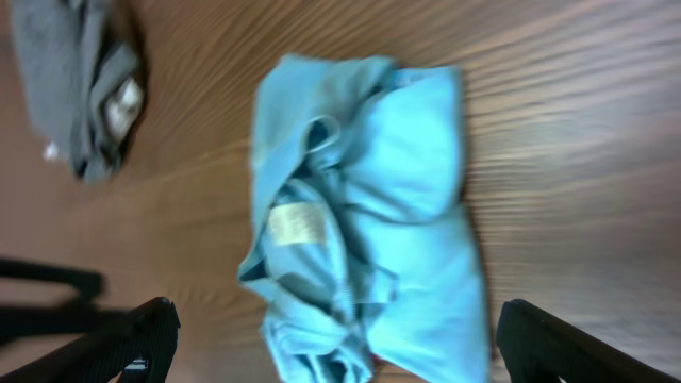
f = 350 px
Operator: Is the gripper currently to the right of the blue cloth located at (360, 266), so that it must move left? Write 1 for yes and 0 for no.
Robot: 0
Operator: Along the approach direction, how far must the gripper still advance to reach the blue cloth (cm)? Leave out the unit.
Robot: 10.9
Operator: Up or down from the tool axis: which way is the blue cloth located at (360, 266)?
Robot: down
